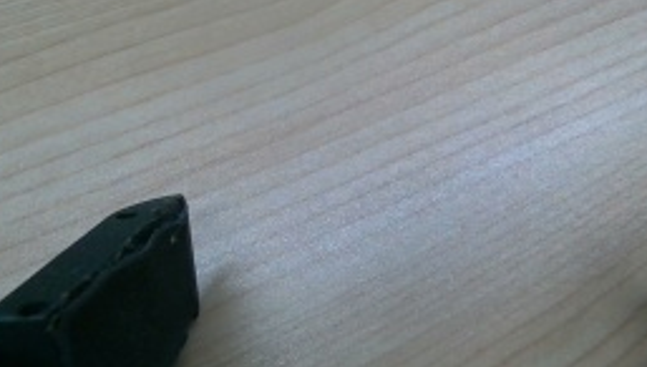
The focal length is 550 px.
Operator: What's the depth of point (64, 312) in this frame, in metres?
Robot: around 0.062 m
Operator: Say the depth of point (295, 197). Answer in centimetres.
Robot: around 11.4 cm
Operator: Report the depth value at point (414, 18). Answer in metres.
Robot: around 0.134 m
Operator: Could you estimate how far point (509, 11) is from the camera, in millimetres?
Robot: around 133 mm
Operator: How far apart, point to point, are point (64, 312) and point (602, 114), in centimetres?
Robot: around 11.0 cm
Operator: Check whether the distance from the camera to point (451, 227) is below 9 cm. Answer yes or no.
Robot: no
